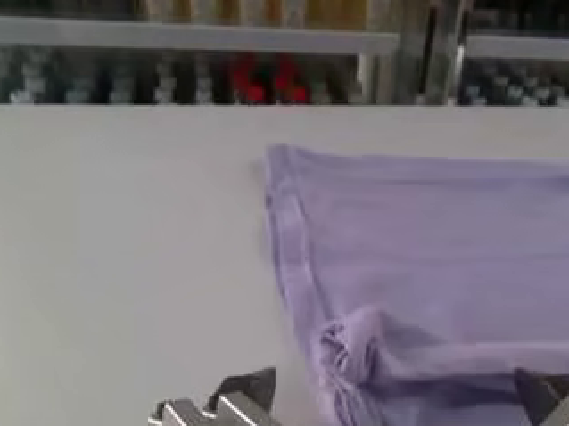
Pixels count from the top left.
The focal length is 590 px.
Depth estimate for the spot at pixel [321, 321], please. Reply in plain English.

It's roughly 302 millimetres from the lens.

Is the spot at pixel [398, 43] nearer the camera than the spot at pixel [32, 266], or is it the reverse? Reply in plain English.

It's the spot at pixel [32, 266].

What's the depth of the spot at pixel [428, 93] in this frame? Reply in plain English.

I'd say 986 millimetres.

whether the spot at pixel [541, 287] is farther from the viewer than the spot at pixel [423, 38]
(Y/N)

N

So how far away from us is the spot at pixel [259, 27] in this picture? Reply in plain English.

The depth is 989 millimetres.

